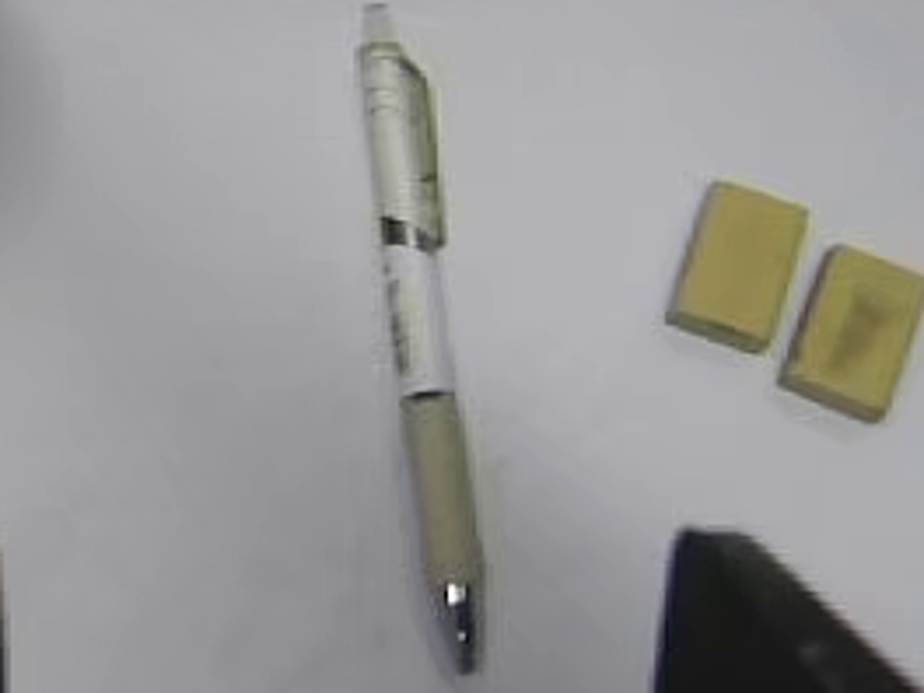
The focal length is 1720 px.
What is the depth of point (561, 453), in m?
0.361
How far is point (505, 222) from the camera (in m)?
0.381
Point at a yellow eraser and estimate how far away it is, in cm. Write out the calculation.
Pixel: (866, 306)
Edges: (829, 403), (884, 259)
Span in pixels = √((884 - 829)² + (403 - 259)²) = 154 px
Real span ≈ 3.3 cm
Depth = focal length × real span / span in pixels = 1720 × 3.3 / 154 = 36.9 cm
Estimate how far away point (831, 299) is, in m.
0.360
